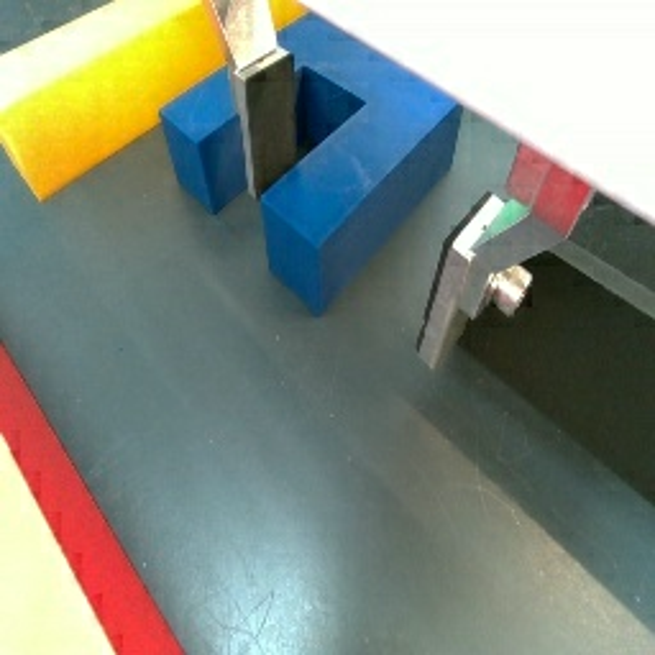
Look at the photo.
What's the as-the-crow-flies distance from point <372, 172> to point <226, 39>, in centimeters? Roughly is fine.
Approximately 6 centimeters

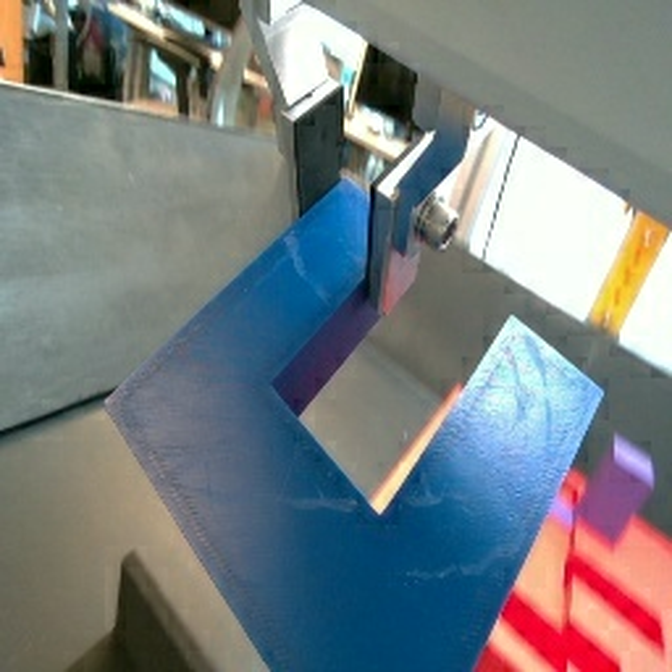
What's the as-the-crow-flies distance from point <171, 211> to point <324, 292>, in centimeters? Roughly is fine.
Approximately 31 centimeters

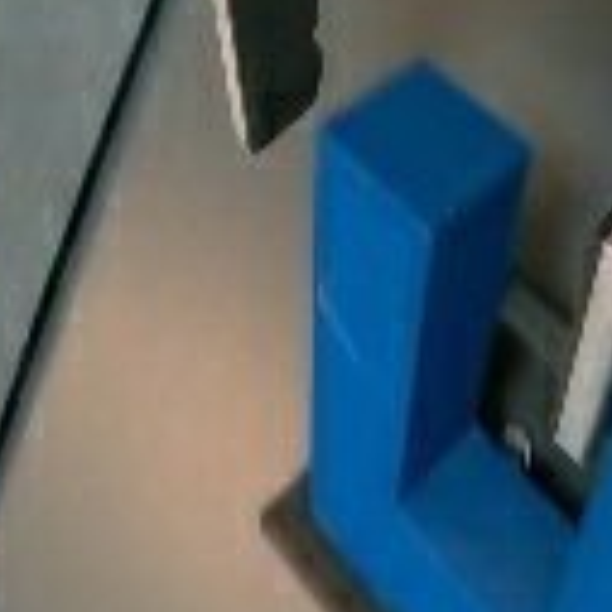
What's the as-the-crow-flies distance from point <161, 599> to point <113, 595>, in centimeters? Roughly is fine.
Approximately 3 centimeters

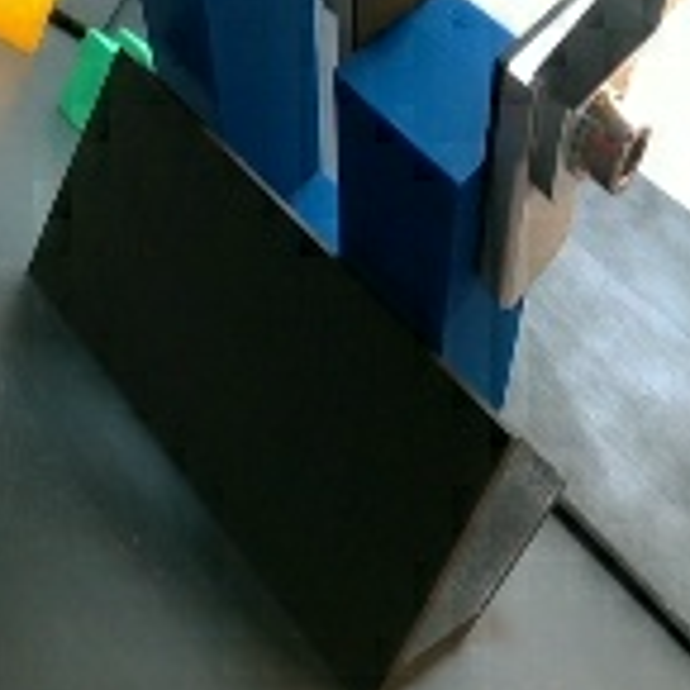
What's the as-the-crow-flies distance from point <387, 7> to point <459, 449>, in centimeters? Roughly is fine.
Approximately 6 centimeters

